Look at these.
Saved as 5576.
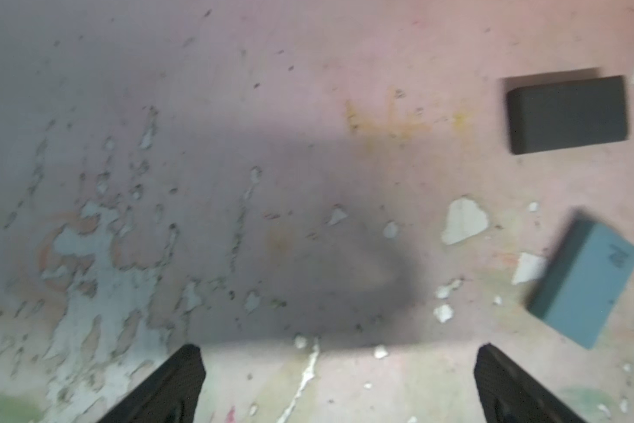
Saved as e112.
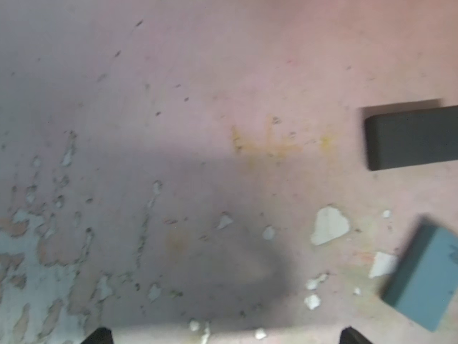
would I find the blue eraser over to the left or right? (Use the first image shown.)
right
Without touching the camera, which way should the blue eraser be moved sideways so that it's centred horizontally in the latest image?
left
